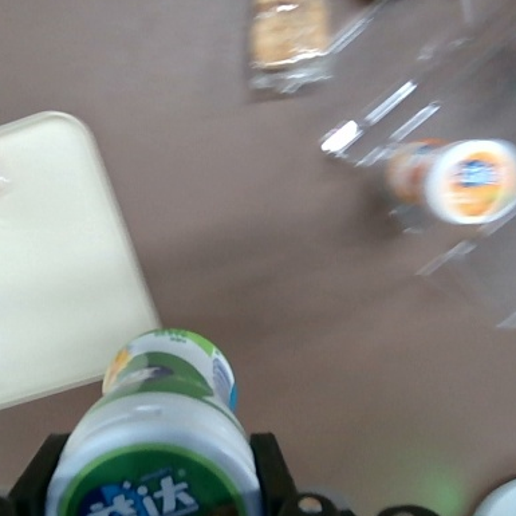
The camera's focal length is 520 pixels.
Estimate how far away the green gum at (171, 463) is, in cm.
12.5
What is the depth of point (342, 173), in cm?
49.9
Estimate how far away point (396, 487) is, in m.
0.597
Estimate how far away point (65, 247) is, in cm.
51.6
